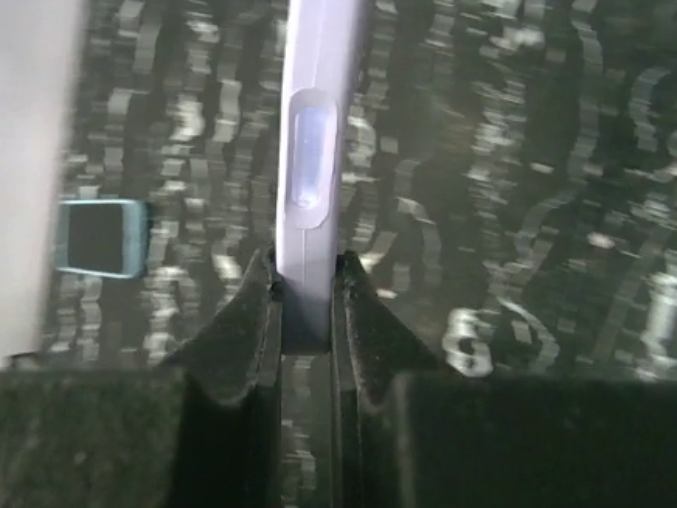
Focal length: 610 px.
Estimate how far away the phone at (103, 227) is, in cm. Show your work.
True size ≈ 7.6 cm
Opposite edges: (99, 275), (106, 199)
Size in pixels = √((106 - 99)² + (275 - 199)²) = 76 px
Depth = focal length · true size / size in pixels = 610 · 7.6 / 76 = 61.0 cm
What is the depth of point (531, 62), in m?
0.338
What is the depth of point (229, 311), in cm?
10.5
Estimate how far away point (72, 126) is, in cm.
69.5
